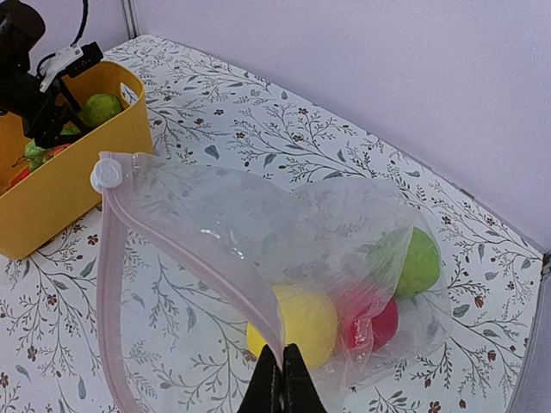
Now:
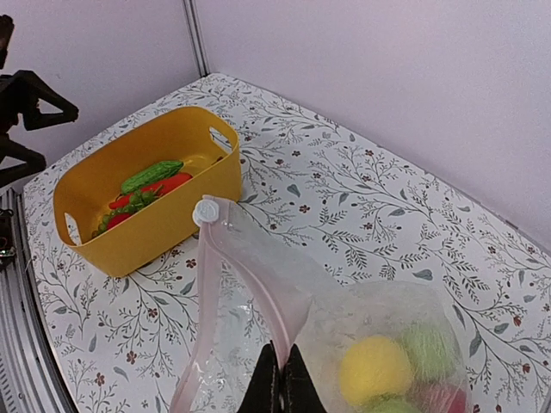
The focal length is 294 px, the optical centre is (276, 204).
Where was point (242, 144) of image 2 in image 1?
[161, 103]
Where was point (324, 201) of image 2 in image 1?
[246, 163]
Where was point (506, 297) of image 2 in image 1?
[465, 274]
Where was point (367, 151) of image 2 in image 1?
[300, 110]
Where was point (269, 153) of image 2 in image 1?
[189, 113]
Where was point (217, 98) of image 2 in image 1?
[141, 59]
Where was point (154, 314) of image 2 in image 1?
[53, 301]
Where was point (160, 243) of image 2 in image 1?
[60, 217]
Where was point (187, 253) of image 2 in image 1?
[89, 228]
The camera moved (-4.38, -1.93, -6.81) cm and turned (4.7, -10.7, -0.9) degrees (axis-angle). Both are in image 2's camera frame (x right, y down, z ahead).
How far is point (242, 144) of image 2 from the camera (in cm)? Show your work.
In image 1: (161, 103)
Lens distortion: too large to triangulate
Depth ≈ 60.9 cm
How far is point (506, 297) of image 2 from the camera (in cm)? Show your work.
In image 1: (465, 274)
Lens distortion: too large to triangulate
Depth ≈ 33.3 cm
